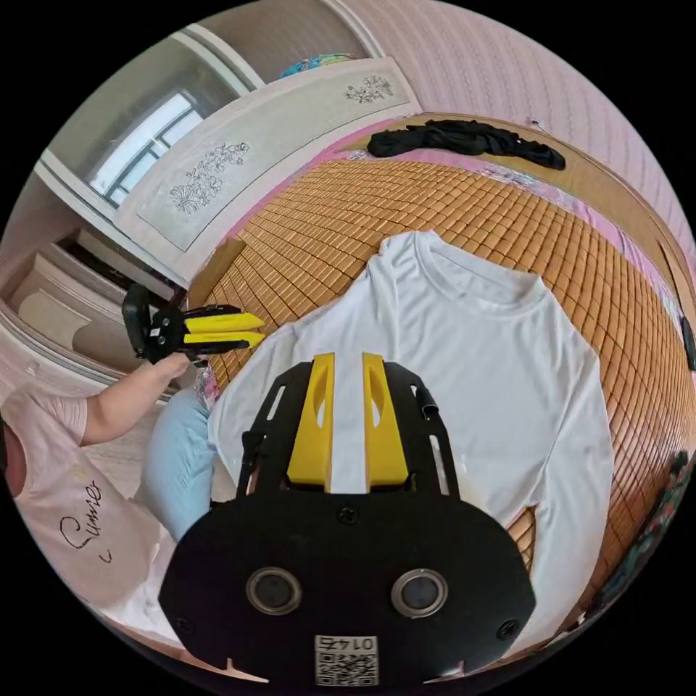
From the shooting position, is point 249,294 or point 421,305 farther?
point 249,294

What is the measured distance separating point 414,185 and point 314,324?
509mm

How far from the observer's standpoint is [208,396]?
0.456m

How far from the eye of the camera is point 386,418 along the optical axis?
0.078m

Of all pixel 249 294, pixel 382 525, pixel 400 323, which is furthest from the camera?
pixel 249 294

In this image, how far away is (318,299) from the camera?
1.351 ft

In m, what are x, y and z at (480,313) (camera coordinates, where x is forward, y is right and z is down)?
(0.282, 0.208, -0.065)

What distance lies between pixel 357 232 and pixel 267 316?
0.975ft

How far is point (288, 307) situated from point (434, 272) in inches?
12.40

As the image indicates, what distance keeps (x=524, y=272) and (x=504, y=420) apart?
260 mm

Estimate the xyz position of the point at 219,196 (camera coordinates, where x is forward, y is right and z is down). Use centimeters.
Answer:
(71.2, -66.1, -79.8)

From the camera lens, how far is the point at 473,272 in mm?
306

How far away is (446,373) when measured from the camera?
0.900ft

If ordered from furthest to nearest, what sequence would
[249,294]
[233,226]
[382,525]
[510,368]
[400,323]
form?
[233,226]
[249,294]
[400,323]
[510,368]
[382,525]

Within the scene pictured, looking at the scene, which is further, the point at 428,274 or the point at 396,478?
the point at 428,274

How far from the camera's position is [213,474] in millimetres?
438

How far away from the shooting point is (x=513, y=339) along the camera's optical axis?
249 mm

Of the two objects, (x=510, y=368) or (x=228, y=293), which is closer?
(x=510, y=368)

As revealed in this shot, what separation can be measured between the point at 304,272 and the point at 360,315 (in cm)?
21.7

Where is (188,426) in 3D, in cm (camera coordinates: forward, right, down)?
(43.2, -44.0, 19.7)

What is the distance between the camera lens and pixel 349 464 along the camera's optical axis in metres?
0.274

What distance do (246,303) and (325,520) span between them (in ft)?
1.903

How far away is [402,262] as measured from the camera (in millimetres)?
359
